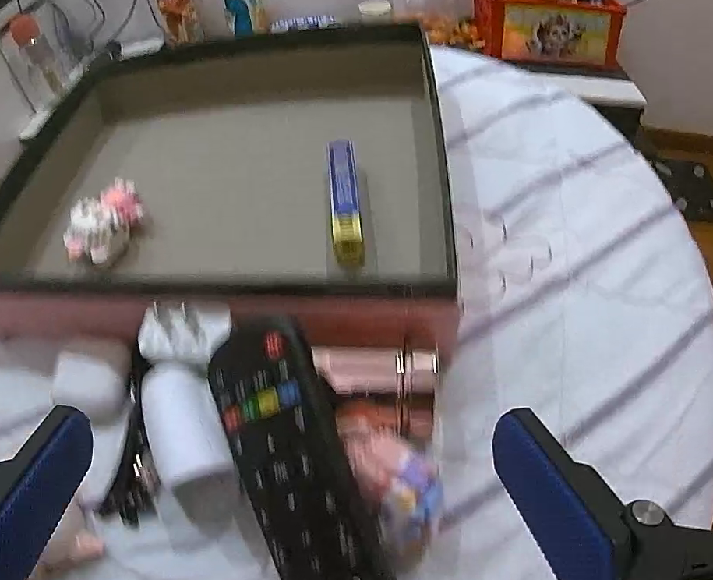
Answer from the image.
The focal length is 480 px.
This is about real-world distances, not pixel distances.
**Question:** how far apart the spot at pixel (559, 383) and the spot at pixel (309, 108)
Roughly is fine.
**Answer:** approx 258 mm

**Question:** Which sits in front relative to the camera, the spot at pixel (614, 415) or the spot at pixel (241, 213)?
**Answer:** The nearer one is the spot at pixel (614, 415).

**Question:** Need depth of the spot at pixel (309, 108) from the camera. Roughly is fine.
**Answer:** About 342 mm from the camera.

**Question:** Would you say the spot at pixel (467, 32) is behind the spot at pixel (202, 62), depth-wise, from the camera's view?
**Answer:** Yes

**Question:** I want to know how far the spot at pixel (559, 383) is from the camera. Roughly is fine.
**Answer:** The camera is 205 mm from the spot at pixel (559, 383).

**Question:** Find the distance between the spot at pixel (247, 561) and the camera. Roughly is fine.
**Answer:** 170 mm, roughly.

